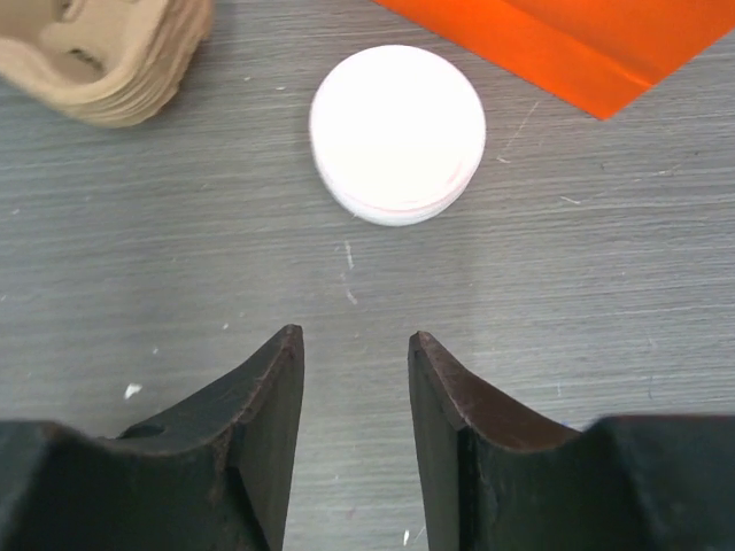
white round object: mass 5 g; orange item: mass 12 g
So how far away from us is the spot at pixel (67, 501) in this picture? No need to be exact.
4cm
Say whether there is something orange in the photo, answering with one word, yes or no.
Yes
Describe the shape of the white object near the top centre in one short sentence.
The white object is round, like a disc.
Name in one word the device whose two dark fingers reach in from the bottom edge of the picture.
Gripper
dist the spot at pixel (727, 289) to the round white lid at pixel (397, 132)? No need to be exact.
22cm
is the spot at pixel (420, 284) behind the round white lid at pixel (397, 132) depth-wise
Yes
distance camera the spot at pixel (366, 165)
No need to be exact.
26cm
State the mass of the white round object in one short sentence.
The white round object has a mass of 5 g.
